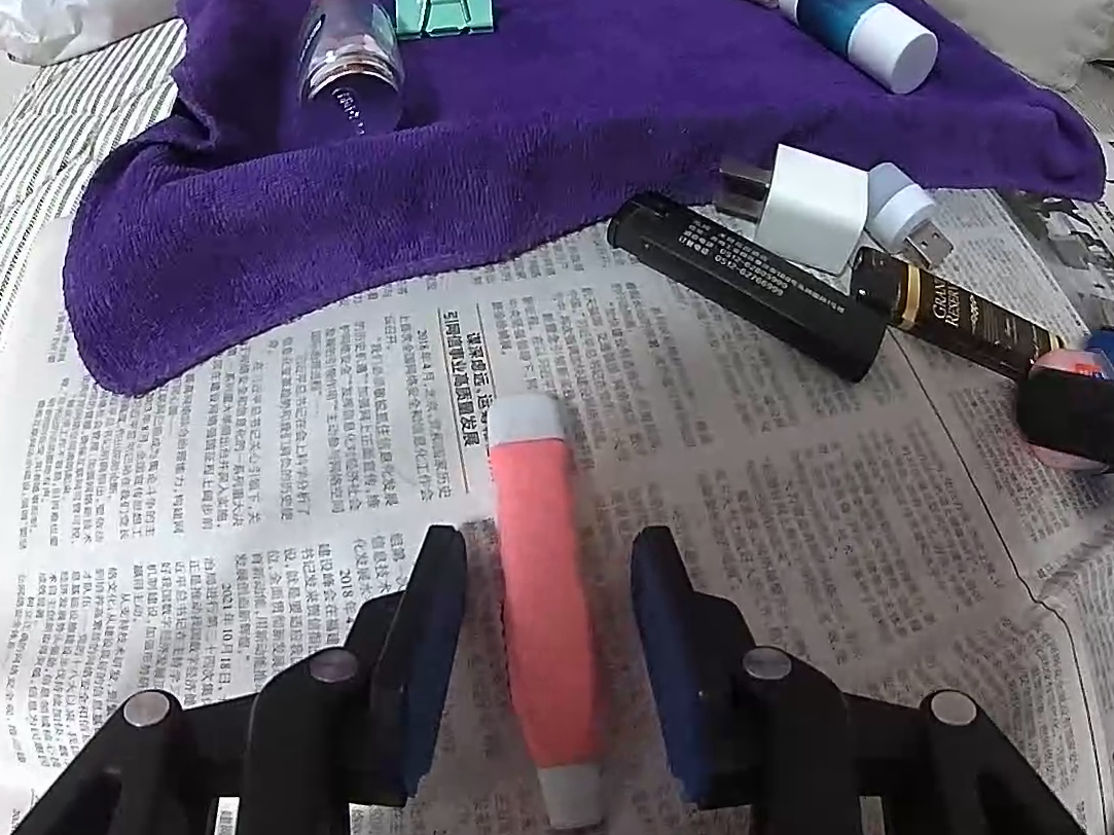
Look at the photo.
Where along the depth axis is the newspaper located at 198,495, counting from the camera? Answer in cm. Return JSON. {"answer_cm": 13.0}
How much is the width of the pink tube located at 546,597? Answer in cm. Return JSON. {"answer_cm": 1.6}
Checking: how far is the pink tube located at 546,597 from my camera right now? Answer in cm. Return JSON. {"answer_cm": 10.9}
